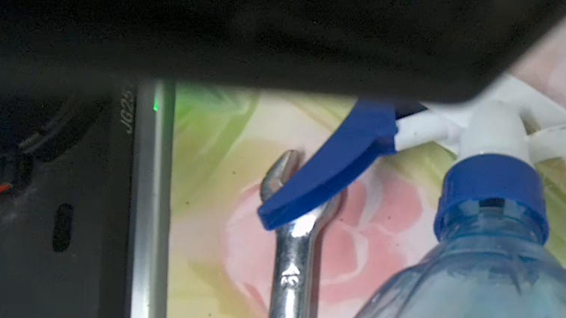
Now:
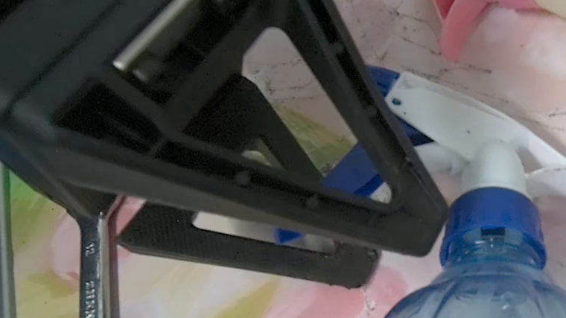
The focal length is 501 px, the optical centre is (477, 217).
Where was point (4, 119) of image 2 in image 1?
moved
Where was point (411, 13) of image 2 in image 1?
out of view
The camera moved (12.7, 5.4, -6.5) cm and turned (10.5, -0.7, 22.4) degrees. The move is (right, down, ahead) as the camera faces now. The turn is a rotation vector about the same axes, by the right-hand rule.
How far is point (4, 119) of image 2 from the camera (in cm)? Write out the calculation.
Match in image 1: it moved, so can't triangulate
Estimated depth: about 7.8 cm
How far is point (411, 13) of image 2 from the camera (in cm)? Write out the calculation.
Match in image 1: out of view, so can't triangulate
Estimated depth: about 23.5 cm
